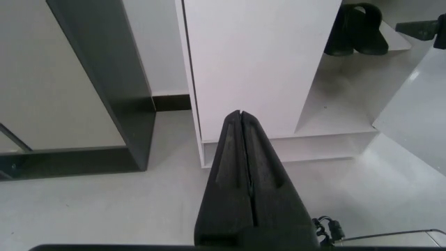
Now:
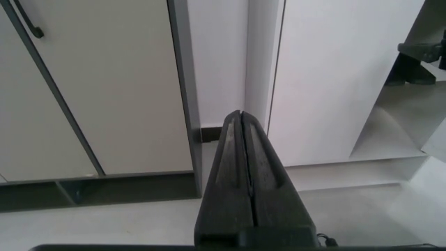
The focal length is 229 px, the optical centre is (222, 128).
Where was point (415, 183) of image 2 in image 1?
[368, 156]
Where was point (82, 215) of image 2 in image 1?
[21, 189]
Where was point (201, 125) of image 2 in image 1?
[152, 93]
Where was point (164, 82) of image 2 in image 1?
[55, 52]
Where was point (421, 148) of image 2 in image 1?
[373, 124]
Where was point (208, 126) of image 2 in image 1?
[157, 94]
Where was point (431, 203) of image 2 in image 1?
[377, 178]
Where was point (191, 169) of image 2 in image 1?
[123, 144]
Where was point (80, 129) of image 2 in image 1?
out of view
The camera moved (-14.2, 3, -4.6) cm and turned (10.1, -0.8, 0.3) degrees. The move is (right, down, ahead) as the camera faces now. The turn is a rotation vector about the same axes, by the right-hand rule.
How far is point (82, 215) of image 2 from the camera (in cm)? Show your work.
In image 1: (21, 189)
Lens distortion: small
Corrected for the turn = (21, 189) rotated by (-10.1, 0.8, -0.3) degrees = (14, 235)
Parallax in x = 14 − 82 = -68 px
Pixels from centre = 14 − 222 = -208 px
Depth = (focal length × move right − pixels from centre × move ahead) / parallax = (229 × (-14.2) − (-208) × (-4.6)) / (-68) = (-3251.8 − 956.8) / (-68) = -4208.6 / (-68) = 61.9 cm
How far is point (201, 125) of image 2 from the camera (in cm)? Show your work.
In image 1: (152, 93)
Lens distortion: small
Corrected for the turn = (152, 93) rotated by (-10.1, 0.8, -0.3) degrees = (156, 134)
Parallax in x = 156 − 201 = -45 px
Pixels from centre = 156 − 222 = -66 px
Depth = (focal length × move right − pixels from centre × move ahead) / parallax = (229 × (-14.2) − (-66) × (-4.6)) / (-45) = (-3251.8 − 303.6) / (-45) = -3555.4 / (-45) = 79.0 cm
